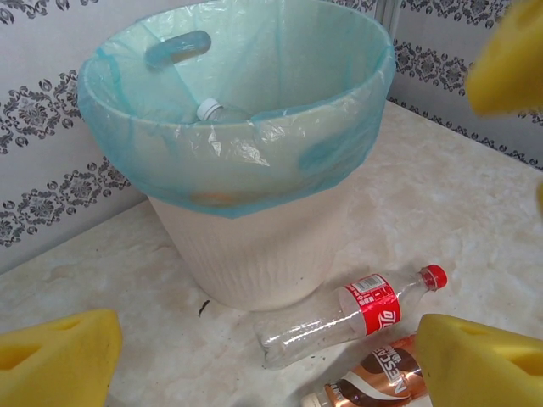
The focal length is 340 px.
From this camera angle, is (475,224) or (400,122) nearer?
(475,224)

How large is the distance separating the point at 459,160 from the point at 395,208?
7.24 inches

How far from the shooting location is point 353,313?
1.226ft

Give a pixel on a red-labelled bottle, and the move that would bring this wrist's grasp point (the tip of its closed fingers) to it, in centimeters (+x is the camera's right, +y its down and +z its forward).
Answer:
(357, 311), offset (10.1, 8.3, 27.6)

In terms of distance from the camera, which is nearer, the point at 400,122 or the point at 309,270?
the point at 309,270

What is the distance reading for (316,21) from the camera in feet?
1.177

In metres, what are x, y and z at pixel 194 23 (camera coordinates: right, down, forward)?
(-0.083, -0.213, 0.385)

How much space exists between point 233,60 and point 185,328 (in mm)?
349

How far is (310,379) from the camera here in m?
0.377

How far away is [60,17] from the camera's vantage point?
0.388 metres

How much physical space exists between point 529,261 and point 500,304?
0.305 feet

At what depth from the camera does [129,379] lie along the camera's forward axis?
38.9 cm

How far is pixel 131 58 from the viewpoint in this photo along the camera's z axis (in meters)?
0.345

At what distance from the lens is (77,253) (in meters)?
0.519

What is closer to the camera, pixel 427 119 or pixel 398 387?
pixel 398 387

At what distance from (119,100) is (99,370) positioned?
288mm

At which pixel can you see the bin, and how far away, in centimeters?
(255, 245), 31.2 centimeters

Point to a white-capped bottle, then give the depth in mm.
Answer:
[212, 108], 443 mm

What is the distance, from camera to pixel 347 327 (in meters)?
0.379

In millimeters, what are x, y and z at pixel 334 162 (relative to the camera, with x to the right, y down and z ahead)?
(51, -33, 248)
